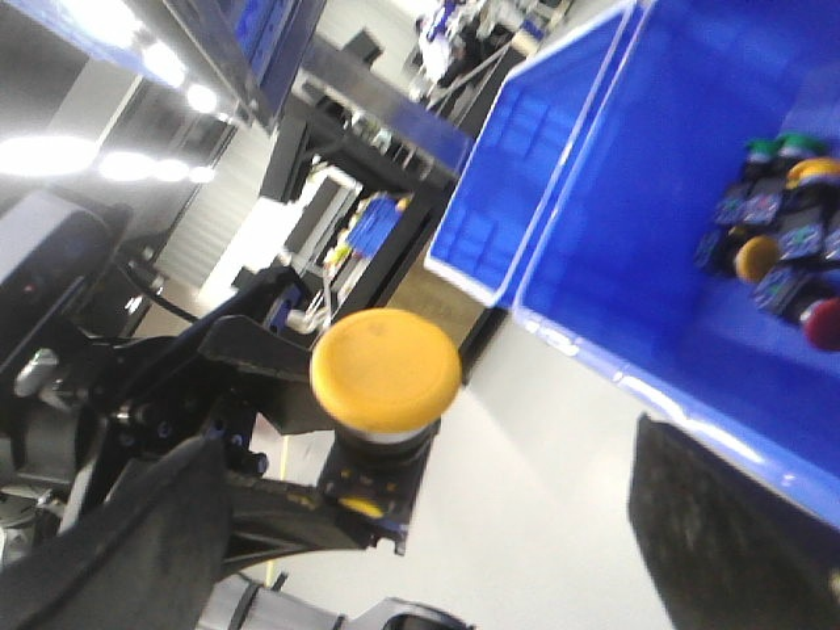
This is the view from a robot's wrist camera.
To stretch a string straight from the camera to one object, which needs the shorter string, the red cap near (820, 328) or the yellow button near (386, 368)?
=> the yellow button
In a copy of this image mirrored top-to-bottom, is the red cap near (820, 328) to the left or right of the yellow button near (386, 368)?
=> right
If this photo were printed on thin paper and viewed through the back against a light, would the yellow button near (386, 368) appear to the right or left of the red cap near (820, 328)?
=> right
Imagine walking toward the camera from a point far beyond both objects along its line of sight. Which would you reach second, the red cap near (820, 328) or the yellow button near (386, 368)?
=> the yellow button
